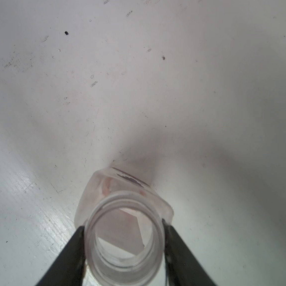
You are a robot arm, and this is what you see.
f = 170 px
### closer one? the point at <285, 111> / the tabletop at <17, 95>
The tabletop at <17, 95>.

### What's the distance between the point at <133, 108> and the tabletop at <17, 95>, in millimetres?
166 mm.

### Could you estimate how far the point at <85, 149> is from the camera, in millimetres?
226 mm.

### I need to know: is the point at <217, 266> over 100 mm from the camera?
Yes.

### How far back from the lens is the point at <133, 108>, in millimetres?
240 mm.

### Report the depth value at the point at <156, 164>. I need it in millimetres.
237 mm.

